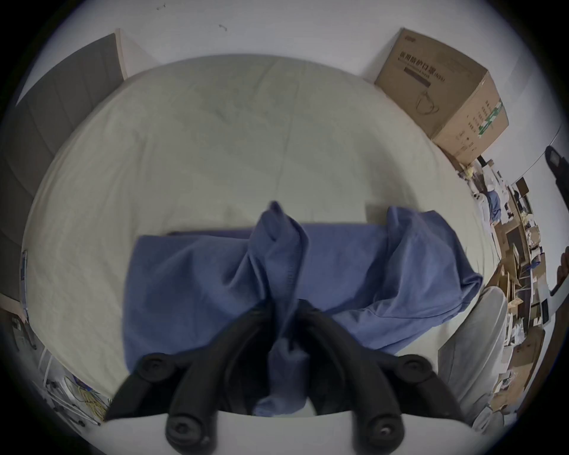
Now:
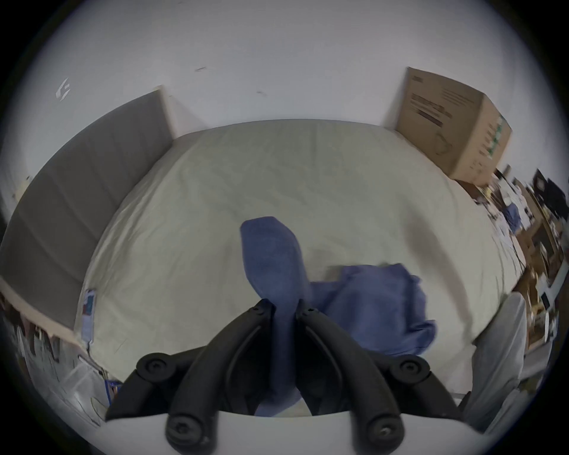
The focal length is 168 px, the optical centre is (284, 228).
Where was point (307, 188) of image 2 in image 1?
[239, 105]
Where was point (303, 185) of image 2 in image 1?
[235, 102]
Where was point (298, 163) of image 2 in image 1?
[239, 84]
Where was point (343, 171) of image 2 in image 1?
[297, 94]
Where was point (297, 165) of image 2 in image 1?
[236, 85]
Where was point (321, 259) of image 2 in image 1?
[225, 189]
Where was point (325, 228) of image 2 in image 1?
[247, 147]
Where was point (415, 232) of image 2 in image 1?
[388, 176]
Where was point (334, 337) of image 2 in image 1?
on the gripper
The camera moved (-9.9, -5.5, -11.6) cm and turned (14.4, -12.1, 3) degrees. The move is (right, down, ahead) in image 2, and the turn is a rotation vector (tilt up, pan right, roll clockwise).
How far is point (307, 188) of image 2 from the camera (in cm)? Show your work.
In image 1: (239, 105)
Lens distortion: too large to triangulate
Estimated depth ~ 44.7 cm
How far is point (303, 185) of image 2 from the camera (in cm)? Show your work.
In image 1: (235, 102)
Lens distortion: too large to triangulate
Estimated depth ~ 45.6 cm
